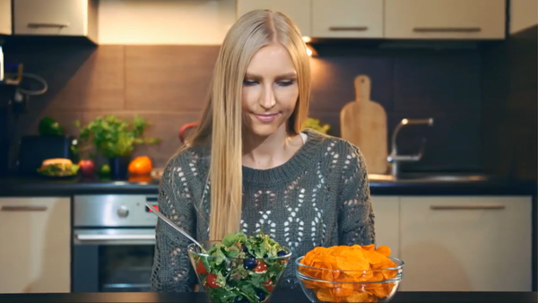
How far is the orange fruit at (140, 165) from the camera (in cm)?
275.8
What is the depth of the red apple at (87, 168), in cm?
269.3
